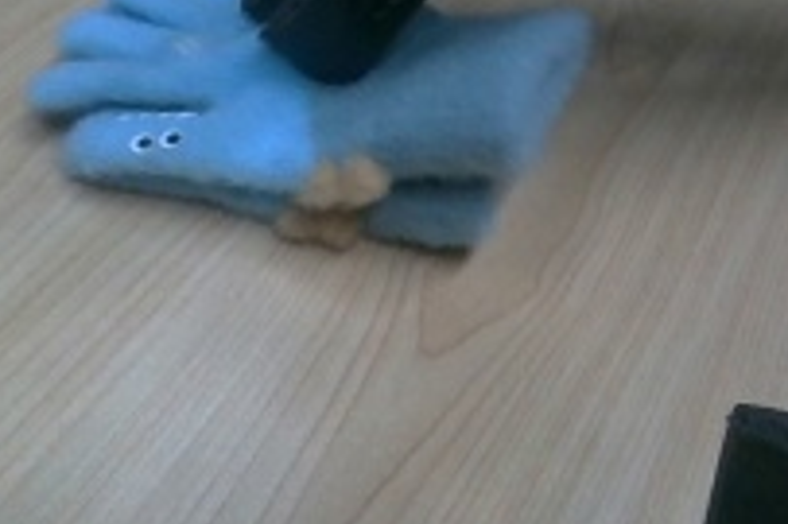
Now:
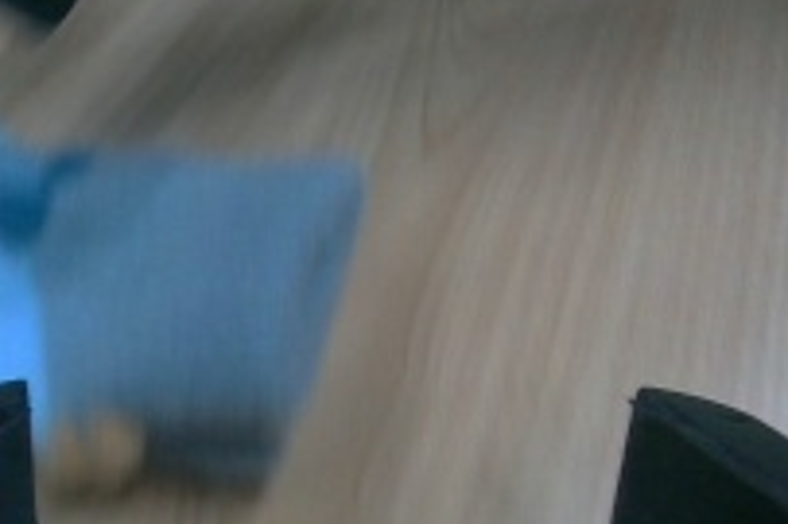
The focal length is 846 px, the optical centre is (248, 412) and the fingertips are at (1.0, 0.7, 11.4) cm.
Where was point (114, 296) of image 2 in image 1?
[383, 77]
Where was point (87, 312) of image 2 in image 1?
[357, 87]
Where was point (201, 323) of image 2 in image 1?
[459, 90]
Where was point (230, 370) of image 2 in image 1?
[480, 122]
